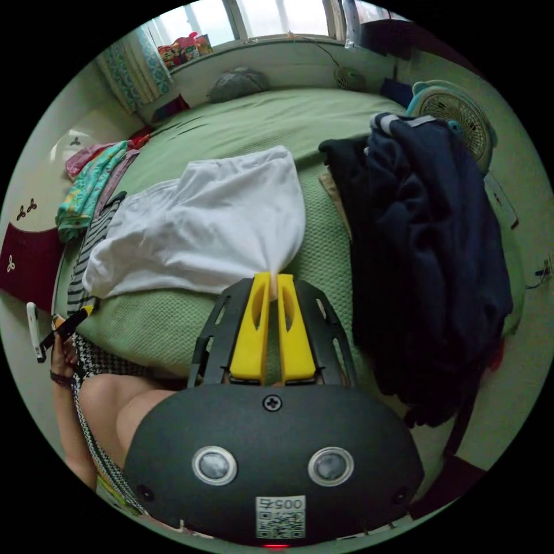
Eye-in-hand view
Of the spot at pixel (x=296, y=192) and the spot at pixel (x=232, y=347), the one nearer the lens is the spot at pixel (x=232, y=347).
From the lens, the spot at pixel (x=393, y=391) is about four inches away.
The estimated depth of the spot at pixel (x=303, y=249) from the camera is nine inches.
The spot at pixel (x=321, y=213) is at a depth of nine inches.
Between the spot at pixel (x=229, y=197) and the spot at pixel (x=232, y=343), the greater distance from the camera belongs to the spot at pixel (x=229, y=197).
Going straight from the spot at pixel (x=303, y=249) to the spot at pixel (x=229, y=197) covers six inches.
